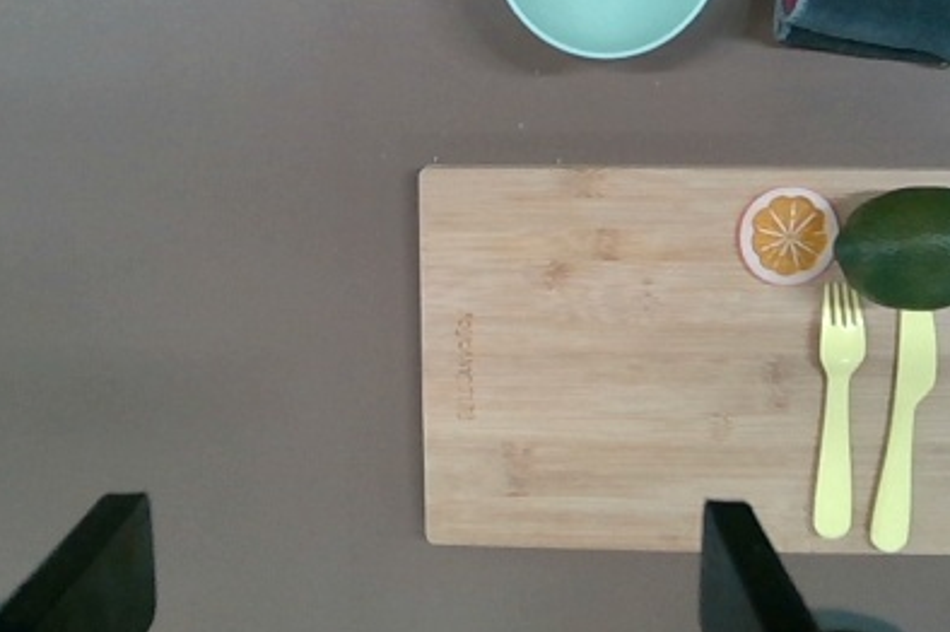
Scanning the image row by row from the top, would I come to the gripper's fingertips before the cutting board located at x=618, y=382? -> no
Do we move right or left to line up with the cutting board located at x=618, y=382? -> right
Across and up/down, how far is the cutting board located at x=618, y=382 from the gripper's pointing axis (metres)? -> right by 0.087, down by 0.107
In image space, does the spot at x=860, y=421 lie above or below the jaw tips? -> above
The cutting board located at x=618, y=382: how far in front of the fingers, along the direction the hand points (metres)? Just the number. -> 0.392
